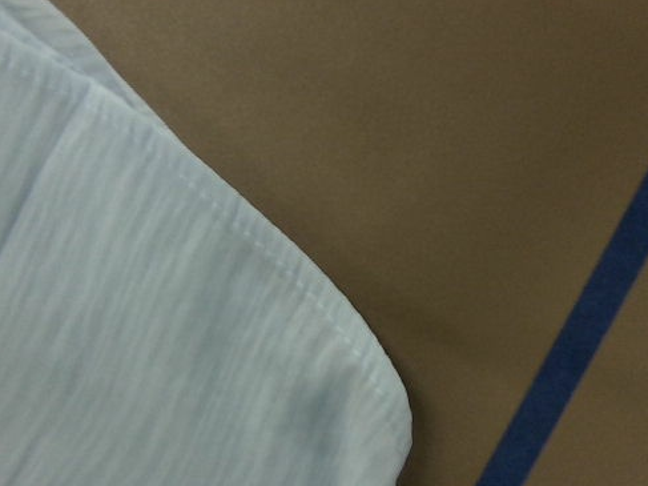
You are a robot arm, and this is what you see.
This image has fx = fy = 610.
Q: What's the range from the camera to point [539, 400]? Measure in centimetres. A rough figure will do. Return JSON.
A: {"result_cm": 16}
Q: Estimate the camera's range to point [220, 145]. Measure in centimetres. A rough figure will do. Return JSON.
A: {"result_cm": 16}
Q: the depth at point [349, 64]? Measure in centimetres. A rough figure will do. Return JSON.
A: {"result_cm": 16}
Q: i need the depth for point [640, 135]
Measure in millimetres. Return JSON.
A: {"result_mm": 156}
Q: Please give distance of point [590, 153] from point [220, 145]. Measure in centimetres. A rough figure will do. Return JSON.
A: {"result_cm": 9}
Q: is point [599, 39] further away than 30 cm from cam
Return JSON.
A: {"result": false}
